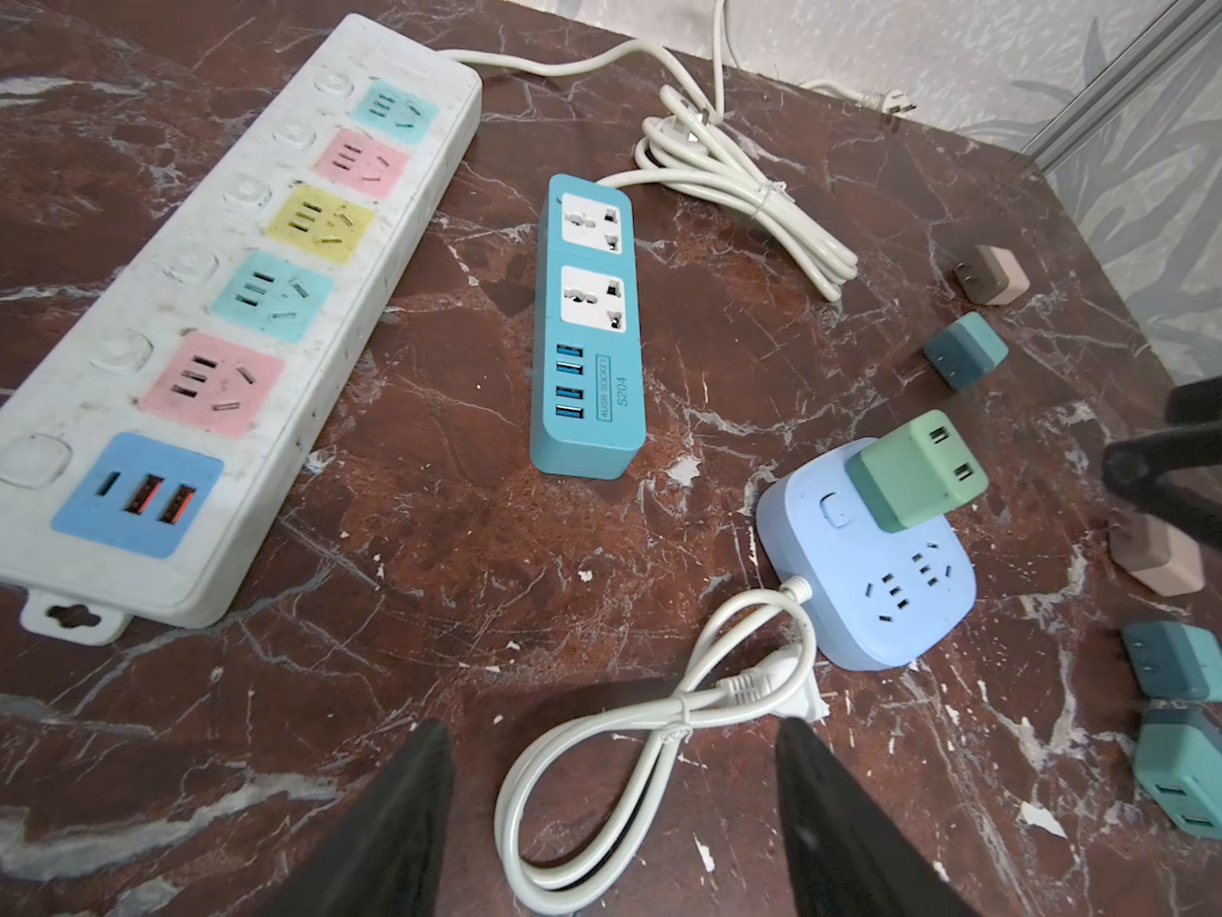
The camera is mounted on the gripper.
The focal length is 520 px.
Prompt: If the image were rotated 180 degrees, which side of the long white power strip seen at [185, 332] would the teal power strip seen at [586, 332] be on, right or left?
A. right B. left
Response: B

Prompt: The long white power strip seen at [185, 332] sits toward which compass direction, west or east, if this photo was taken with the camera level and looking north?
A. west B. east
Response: A

